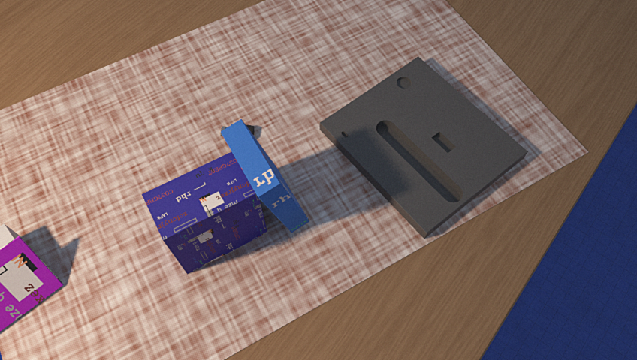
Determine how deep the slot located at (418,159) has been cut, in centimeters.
1.4 cm

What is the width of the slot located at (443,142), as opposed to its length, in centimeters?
1.4 cm

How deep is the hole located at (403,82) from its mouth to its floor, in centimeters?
0.4 cm

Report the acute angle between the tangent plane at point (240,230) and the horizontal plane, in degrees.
90 deg

